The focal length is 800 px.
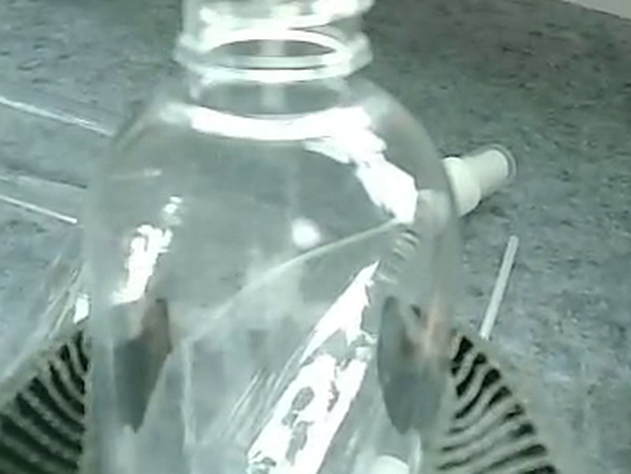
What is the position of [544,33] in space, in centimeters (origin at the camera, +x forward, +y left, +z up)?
(41.8, -11.8, 10.6)

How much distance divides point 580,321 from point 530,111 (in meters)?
0.12

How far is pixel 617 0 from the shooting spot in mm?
432

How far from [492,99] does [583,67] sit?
60 mm

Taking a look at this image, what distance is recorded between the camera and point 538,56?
40.0 cm

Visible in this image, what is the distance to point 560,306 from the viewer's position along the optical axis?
0.925 ft

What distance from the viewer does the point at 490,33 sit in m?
0.41

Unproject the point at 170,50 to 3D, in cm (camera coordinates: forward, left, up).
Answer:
(37.4, 6.9, 8.8)

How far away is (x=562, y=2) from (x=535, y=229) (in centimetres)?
19.2

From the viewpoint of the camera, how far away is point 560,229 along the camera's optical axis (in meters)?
0.31

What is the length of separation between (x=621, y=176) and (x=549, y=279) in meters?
0.07

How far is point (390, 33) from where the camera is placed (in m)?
0.41

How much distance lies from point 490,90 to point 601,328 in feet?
0.45

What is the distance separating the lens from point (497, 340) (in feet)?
0.88

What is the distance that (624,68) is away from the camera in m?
0.40

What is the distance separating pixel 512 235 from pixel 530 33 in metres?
0.16

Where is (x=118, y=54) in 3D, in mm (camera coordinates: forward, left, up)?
(368, 92, 85)

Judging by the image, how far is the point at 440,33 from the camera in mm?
409
